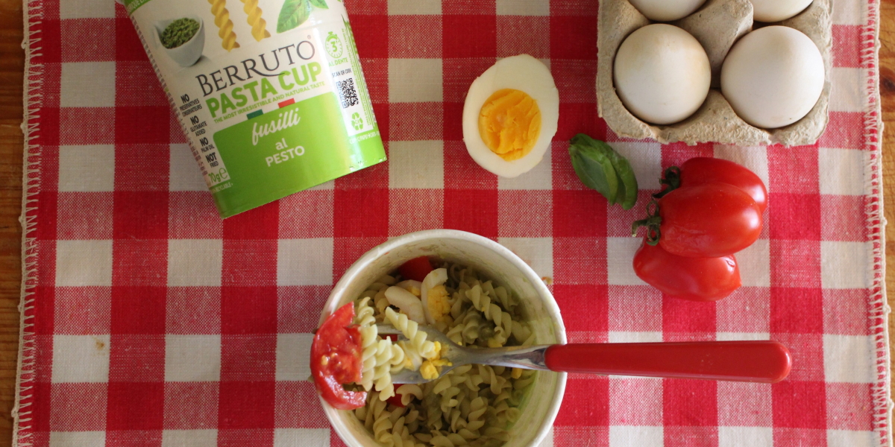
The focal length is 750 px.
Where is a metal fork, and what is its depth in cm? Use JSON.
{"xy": [621, 357], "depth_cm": 27.8}
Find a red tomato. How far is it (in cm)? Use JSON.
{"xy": [688, 273], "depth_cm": 34.0}
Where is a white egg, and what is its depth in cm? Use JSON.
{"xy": [509, 121], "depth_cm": 34.3}
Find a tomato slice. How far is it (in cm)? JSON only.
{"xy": [337, 359], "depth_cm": 28.4}
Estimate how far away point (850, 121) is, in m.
0.363
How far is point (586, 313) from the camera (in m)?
0.360
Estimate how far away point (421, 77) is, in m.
0.359
